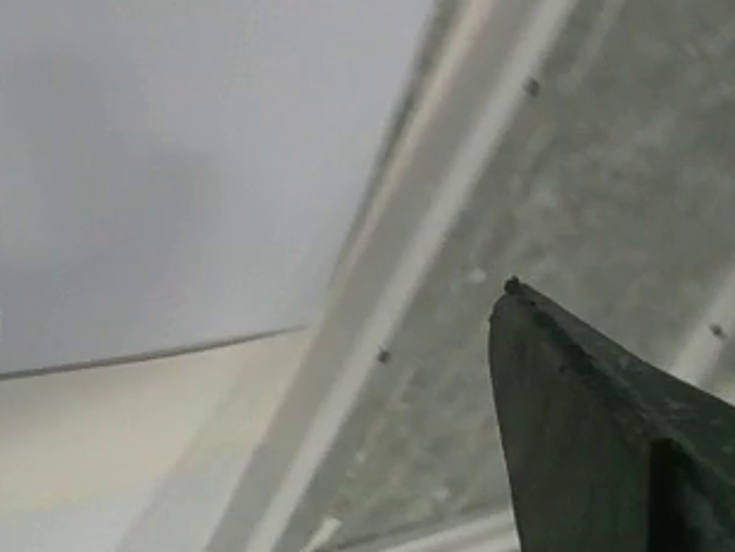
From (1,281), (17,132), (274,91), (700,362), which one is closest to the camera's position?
(17,132)

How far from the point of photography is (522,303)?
13.6cm

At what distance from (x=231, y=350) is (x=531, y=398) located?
0.634 ft

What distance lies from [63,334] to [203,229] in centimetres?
4.5

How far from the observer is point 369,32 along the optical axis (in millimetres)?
270

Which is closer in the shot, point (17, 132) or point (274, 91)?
point (17, 132)

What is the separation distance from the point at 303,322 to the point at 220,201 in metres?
0.072

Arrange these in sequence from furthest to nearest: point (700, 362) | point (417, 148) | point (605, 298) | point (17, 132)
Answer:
1. point (700, 362)
2. point (605, 298)
3. point (417, 148)
4. point (17, 132)

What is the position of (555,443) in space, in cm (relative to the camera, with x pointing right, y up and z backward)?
(2.0, -1.8, -11.7)

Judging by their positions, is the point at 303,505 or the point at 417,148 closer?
the point at 417,148

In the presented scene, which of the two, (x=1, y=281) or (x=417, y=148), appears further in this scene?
(x=417, y=148)

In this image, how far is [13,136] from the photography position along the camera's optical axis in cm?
21.2

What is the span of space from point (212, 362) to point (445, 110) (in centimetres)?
10.3

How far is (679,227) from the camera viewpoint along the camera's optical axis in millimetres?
501

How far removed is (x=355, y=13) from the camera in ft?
0.858

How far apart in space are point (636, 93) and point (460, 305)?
104 millimetres

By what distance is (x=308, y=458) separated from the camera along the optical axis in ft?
1.166

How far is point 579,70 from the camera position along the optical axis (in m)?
0.355

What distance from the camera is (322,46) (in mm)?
260

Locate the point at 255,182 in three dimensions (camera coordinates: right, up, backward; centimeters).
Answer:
(-3.0, 2.5, -27.3)

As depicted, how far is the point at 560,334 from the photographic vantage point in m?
0.120

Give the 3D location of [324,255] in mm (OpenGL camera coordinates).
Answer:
(-13, 7, -315)

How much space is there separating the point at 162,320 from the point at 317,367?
7.4cm
